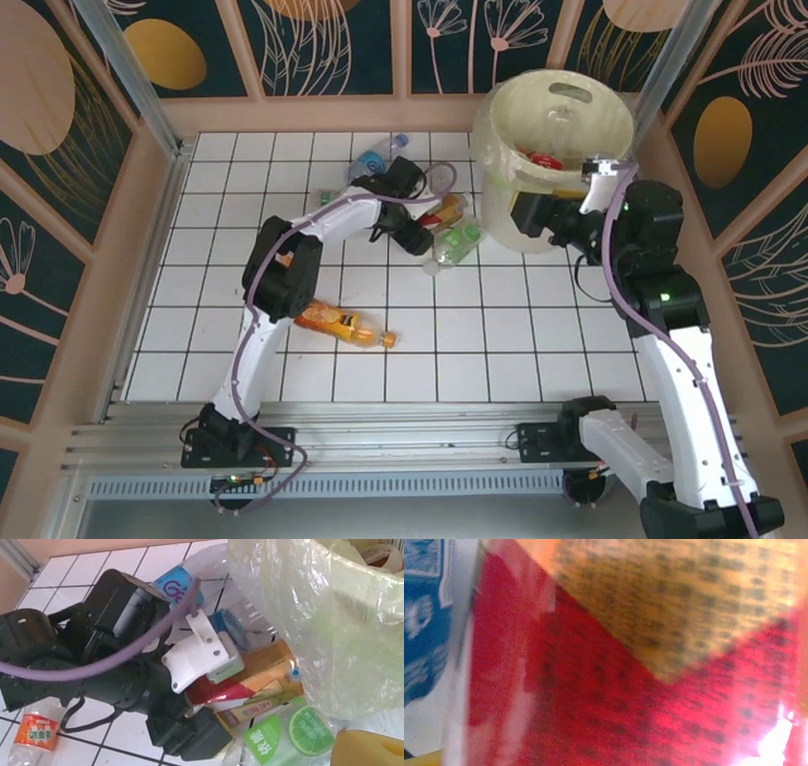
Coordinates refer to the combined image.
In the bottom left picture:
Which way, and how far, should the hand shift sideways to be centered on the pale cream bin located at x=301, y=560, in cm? right by 7.4 cm
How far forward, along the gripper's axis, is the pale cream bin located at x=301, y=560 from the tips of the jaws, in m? about 0.120 m
